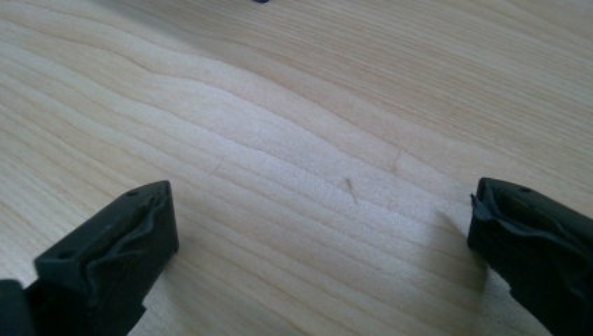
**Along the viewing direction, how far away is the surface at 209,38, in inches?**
Maybe 5.4 inches.

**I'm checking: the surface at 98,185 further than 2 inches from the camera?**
yes

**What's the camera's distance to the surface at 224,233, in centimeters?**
Its depth is about 9.9 centimeters.

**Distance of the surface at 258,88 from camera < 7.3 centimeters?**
no

